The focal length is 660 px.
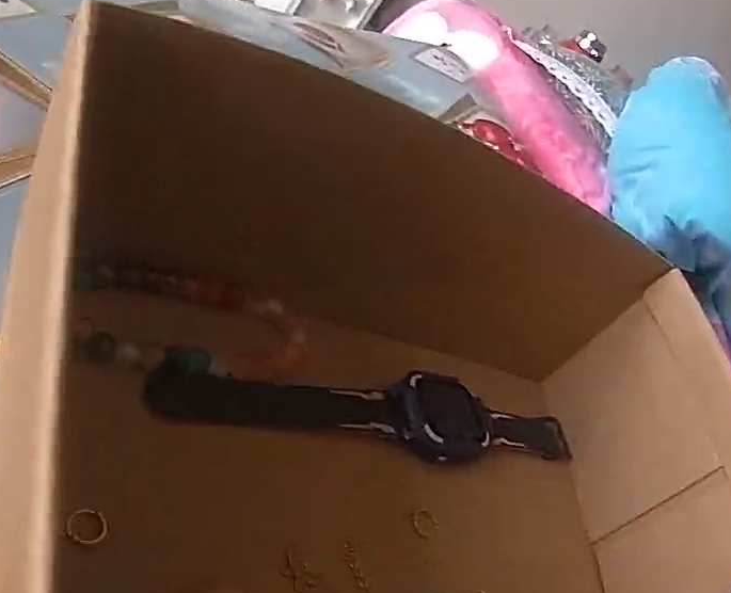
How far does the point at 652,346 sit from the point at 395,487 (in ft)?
0.543

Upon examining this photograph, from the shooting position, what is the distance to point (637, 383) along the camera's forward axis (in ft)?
1.078

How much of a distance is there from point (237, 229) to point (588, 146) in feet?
1.950

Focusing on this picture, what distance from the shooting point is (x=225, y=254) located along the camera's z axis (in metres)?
0.260

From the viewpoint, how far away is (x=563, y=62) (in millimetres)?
844

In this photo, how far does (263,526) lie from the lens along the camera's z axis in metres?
0.213

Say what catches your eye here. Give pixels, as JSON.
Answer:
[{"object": "necklace", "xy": [190, 326]}]

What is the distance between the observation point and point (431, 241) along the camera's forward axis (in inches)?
11.13

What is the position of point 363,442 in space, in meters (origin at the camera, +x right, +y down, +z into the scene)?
(0.000, 0.060, 0.267)

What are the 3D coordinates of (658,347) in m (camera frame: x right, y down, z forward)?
(0.156, 0.018, 0.323)

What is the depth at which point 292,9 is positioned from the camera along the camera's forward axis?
1.929 metres

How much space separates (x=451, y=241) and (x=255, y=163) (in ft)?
0.311

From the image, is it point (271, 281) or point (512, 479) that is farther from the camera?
point (512, 479)

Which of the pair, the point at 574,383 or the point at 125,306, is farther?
the point at 574,383

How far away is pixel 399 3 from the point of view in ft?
7.020

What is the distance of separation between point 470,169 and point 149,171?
123mm

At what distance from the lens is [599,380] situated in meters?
0.350

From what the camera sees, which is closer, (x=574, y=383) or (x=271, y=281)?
(x=271, y=281)
